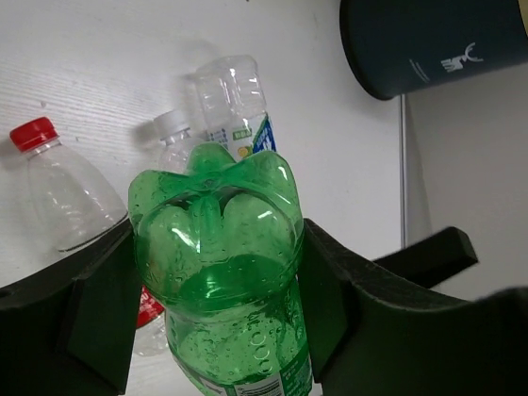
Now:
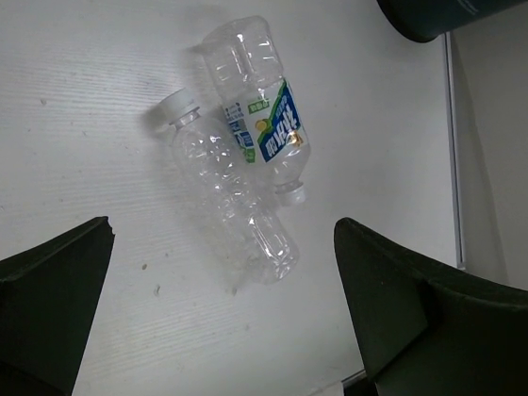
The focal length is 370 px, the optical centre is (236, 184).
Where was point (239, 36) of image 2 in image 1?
[232, 70]
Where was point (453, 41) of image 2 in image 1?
[407, 103]
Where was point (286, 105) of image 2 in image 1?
[266, 136]
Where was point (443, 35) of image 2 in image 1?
[399, 96]
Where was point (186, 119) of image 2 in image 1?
[176, 137]
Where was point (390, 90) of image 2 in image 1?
[353, 138]
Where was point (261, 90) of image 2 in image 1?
[245, 121]
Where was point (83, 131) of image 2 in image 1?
[76, 137]
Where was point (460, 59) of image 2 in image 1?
[413, 119]
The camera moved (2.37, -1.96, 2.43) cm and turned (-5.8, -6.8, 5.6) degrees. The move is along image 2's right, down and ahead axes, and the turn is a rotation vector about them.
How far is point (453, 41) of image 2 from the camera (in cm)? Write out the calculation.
Match in image 1: (407, 103)
Lens distortion: small
Without the rotation = (407, 103) rotated by (5.8, 6.8, -5.6) degrees = (458, 35)
Disparity in y = 35 − 41 = -6 px, too small to triangulate
Depth ≈ 69.6 cm
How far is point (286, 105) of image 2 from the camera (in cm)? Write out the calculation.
Match in image 1: (266, 136)
Lens distortion: small
Without the rotation = (266, 136) rotated by (5.8, 6.8, -5.6) degrees = (305, 91)
Disparity in x = 305 − 286 = 19 px
Pixels from centre = 305 − 236 = 69 px
Depth = (focal length × move right − pixels from centre × move ahead) / disparity = (370 × 2.37 − 69 × 2.43) / 19 = (876.9 − 167.67) / 19 = 709.23 / 19 = 37.3 cm
